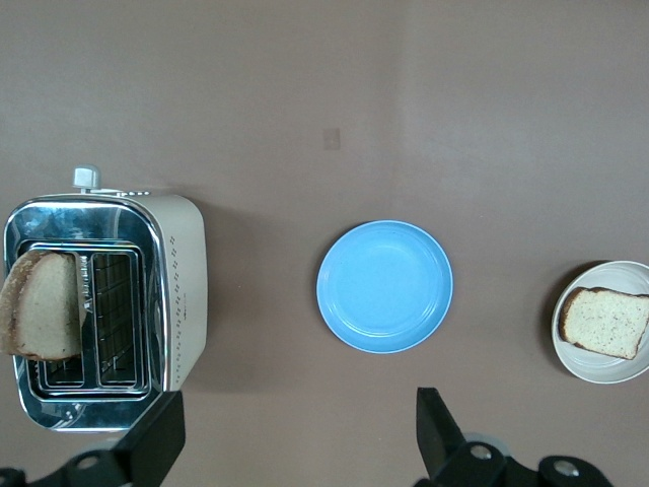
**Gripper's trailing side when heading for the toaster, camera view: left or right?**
Right

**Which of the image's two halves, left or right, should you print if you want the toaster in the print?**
Left

